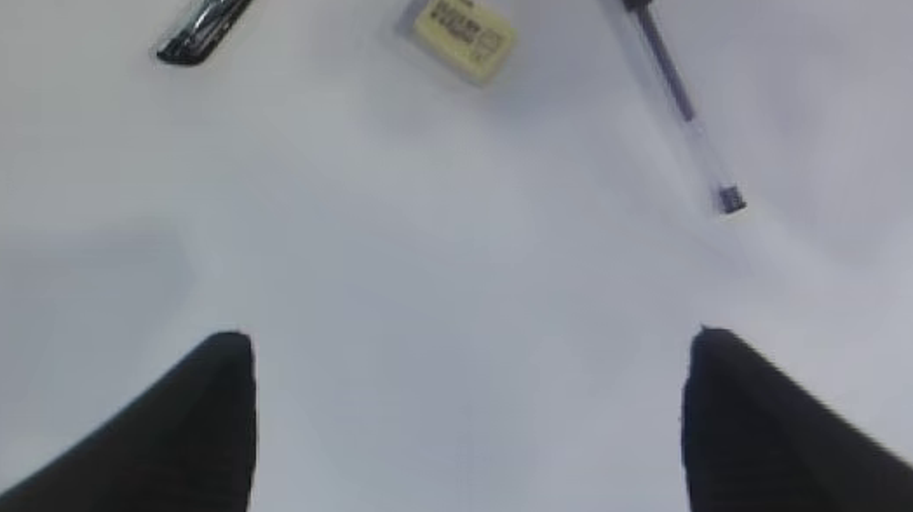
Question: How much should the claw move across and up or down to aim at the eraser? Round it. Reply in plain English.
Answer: To aim the arm at the eraser, jog it 0 cm to the left and 1 cm up.

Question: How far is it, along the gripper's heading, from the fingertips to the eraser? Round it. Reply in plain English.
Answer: The gripper's remaining advance to be level with the eraser is 19 cm.

